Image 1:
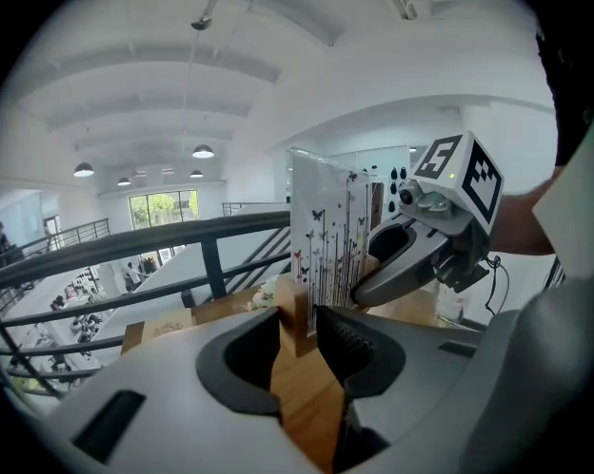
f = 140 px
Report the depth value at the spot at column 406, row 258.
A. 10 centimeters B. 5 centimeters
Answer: A. 10 centimeters
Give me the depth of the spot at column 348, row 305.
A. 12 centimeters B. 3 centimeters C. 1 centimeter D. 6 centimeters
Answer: A. 12 centimeters
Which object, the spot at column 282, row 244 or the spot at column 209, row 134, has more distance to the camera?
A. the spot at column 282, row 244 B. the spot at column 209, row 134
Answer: B. the spot at column 209, row 134
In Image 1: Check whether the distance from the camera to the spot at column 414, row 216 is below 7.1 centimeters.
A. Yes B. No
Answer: B. No
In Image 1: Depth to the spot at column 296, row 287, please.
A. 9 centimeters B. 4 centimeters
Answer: A. 9 centimeters
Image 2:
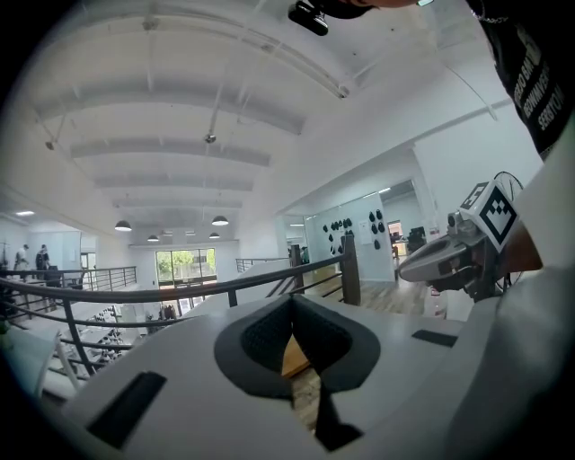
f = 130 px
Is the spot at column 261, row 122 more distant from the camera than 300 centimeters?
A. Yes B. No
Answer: B. No
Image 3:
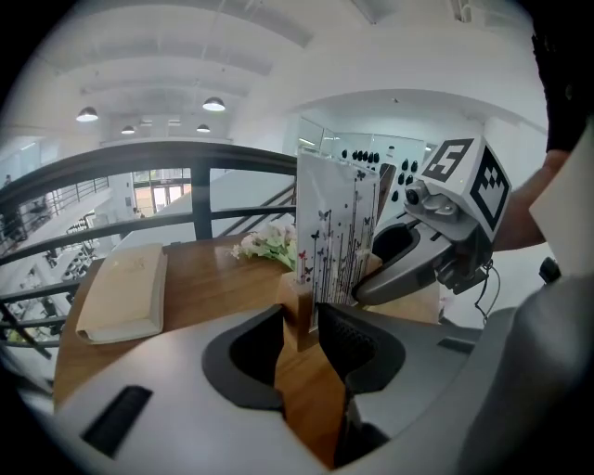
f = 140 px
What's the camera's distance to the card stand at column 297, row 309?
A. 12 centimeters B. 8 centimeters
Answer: B. 8 centimeters
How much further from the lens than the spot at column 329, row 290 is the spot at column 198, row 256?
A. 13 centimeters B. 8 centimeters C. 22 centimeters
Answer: C. 22 centimeters
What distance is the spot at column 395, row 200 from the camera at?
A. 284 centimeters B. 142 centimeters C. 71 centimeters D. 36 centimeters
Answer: A. 284 centimeters
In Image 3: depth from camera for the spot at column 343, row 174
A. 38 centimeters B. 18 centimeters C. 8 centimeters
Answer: C. 8 centimeters
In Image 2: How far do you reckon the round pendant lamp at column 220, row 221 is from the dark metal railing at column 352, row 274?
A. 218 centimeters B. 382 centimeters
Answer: B. 382 centimeters
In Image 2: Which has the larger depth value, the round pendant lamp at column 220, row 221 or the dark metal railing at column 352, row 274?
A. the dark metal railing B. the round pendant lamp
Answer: B. the round pendant lamp
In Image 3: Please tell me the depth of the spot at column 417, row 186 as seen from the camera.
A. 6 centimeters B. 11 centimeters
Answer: B. 11 centimeters
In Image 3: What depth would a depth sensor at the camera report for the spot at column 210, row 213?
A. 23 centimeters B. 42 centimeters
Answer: B. 42 centimeters
